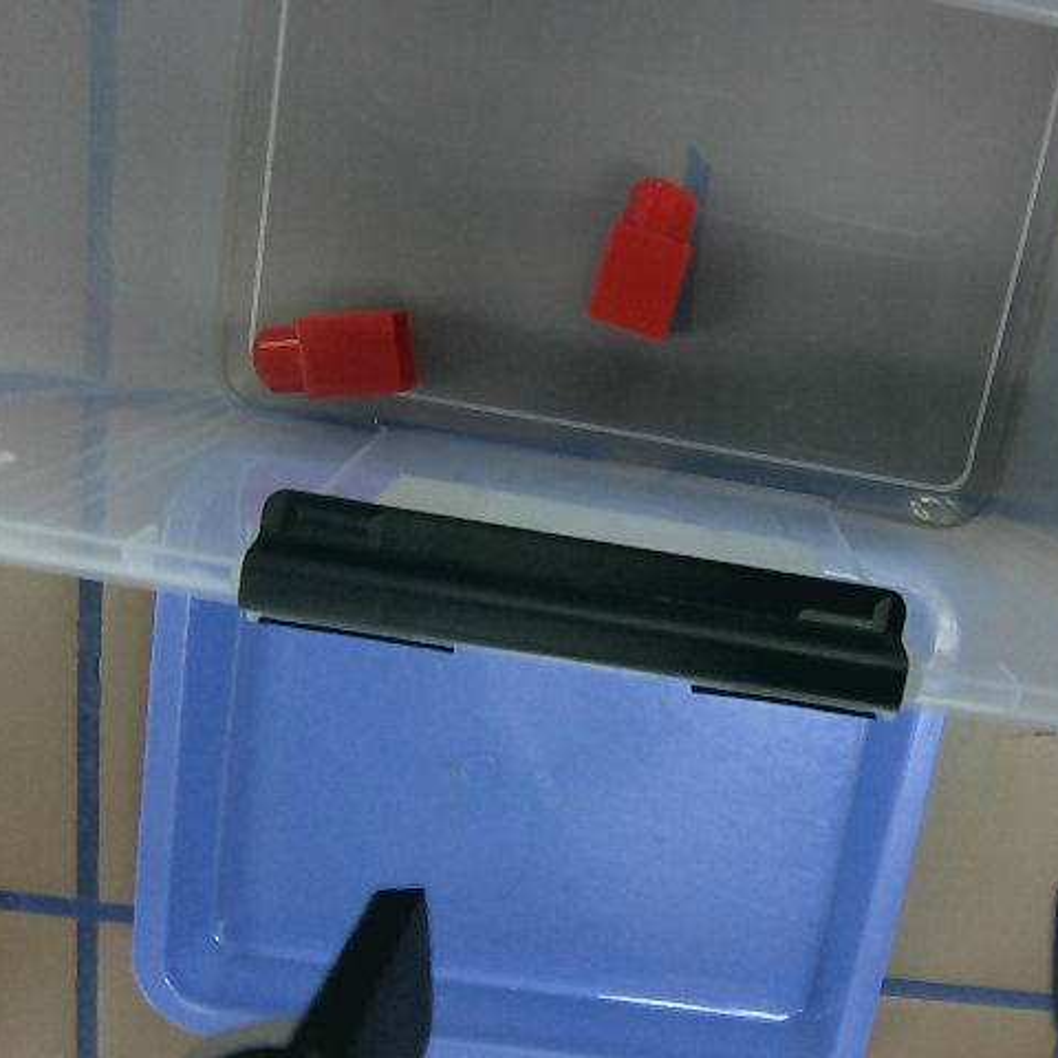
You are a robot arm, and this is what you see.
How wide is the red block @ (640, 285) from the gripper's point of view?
Roughly 1.2 in
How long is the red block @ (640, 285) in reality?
Roughly 2.3 in
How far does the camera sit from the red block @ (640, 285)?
Roughly 15.2 in
